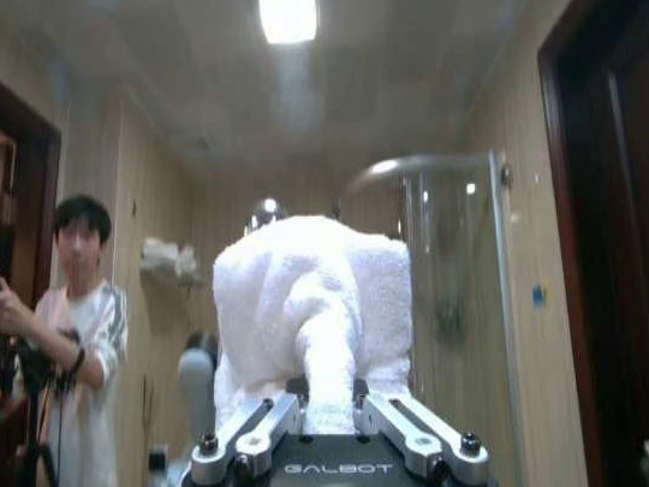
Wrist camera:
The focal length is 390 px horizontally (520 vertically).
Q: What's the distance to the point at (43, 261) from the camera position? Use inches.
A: Approximately 69.5 inches.
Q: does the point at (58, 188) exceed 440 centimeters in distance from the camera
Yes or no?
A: no
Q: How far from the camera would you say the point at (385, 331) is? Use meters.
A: About 0.240 meters from the camera.
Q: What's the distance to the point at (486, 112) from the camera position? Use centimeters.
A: Looks like 221.8 centimeters.
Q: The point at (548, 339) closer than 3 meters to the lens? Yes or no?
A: yes
